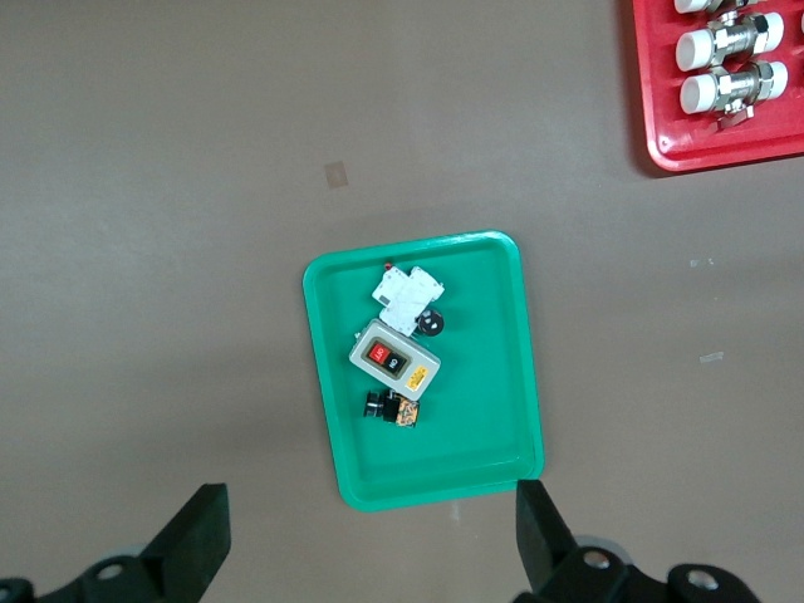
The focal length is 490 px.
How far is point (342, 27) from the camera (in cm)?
57.4
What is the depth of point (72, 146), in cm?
58.4
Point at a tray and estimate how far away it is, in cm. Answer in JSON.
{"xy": [472, 442], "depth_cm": 64.0}
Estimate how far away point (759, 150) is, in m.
0.588
